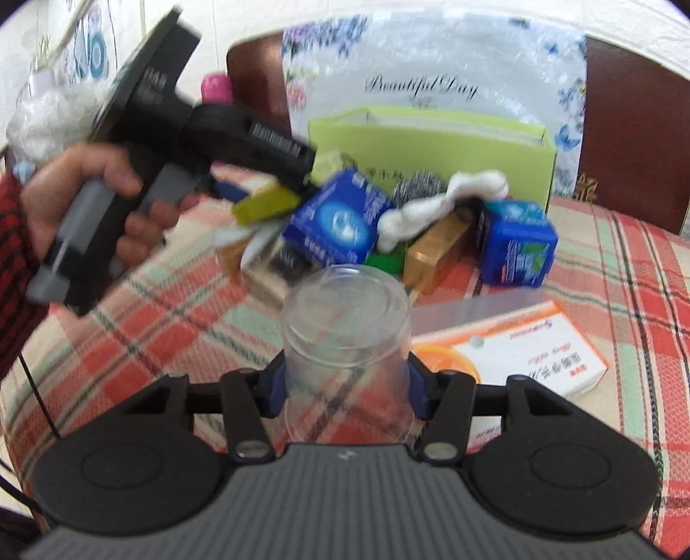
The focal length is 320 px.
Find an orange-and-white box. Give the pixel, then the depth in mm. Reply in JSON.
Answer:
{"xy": [525, 348], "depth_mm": 159}

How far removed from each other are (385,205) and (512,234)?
10.7cm

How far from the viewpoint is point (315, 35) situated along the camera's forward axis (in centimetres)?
41.3

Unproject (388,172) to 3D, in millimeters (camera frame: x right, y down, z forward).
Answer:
(46, -119, 336)

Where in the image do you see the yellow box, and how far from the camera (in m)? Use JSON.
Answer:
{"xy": [265, 204], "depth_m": 0.246}

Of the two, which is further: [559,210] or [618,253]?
[559,210]

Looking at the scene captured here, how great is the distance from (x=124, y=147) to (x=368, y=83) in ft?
1.330

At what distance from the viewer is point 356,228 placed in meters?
0.230

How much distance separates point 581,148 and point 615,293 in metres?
0.237

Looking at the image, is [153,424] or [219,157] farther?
[219,157]

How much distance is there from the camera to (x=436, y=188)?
25.6cm

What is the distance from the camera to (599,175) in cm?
32.6

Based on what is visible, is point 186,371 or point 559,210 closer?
point 186,371

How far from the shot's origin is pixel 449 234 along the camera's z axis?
24.1 cm

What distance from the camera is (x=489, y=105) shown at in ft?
1.188

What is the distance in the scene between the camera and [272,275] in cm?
22.3

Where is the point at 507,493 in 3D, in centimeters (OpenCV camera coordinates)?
(2.7, 3.6, 4.0)

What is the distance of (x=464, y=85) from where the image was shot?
14.31 inches

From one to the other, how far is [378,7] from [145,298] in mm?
508

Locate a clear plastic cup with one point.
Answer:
(345, 335)
